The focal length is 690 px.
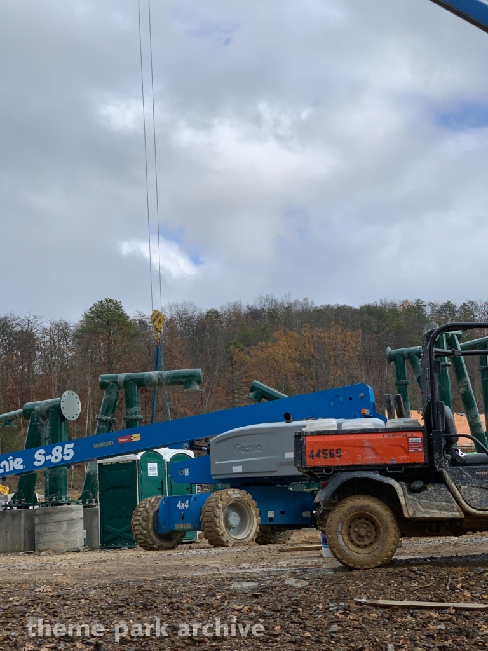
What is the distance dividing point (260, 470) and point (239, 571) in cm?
320

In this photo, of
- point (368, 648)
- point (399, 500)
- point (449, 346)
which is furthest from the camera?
point (449, 346)

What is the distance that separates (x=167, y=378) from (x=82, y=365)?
1453 inches

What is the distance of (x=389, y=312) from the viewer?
75.9 metres

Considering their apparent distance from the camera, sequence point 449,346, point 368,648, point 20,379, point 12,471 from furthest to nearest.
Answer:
point 20,379 → point 449,346 → point 12,471 → point 368,648

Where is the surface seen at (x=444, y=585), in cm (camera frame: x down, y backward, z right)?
(241, -644, 186)

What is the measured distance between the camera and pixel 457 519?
778 cm

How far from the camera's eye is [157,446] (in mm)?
13547

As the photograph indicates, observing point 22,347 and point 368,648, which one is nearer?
point 368,648

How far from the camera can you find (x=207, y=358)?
2373 inches

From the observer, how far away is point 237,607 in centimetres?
594

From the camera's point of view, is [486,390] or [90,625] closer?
[90,625]

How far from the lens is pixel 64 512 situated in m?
16.6

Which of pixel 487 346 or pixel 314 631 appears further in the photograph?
pixel 487 346

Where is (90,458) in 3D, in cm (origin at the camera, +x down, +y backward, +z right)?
(270, -1415, -312)

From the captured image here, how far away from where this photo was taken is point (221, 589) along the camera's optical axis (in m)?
6.85

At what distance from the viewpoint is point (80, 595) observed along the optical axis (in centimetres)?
671

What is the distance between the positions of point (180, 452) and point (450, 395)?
7525mm

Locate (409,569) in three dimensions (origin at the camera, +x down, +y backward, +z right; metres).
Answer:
(2.50, -7.11, 1.69)

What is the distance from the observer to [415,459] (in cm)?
767

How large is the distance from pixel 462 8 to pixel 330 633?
1097 centimetres

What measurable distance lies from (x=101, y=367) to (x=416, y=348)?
119 ft

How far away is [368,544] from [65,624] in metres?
3.50
